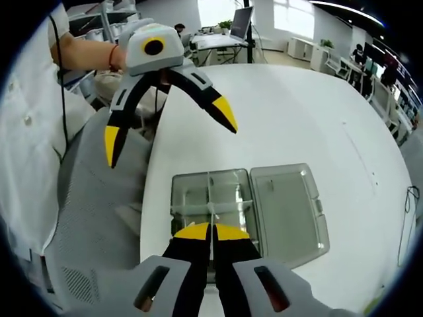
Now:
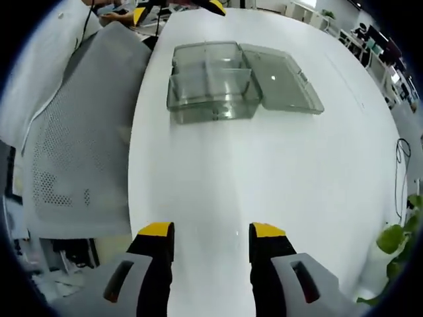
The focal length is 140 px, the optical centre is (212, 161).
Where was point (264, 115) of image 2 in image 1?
hidden
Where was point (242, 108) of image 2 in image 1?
hidden
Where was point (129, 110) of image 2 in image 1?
[135, 233]
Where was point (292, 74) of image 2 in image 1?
[306, 202]
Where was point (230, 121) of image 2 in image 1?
hidden
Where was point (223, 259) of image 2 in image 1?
out of view
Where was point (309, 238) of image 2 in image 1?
out of view
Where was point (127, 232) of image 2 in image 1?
out of view
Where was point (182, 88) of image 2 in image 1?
hidden
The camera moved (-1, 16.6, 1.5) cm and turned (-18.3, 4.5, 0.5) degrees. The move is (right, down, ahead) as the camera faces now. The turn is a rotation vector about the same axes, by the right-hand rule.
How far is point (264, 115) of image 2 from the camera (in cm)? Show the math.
In image 1: hidden, so can't triangulate
Estimated depth ≈ 19.2 cm
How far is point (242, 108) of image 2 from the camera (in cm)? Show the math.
In image 1: hidden, so can't triangulate
Estimated depth ≈ 16.1 cm
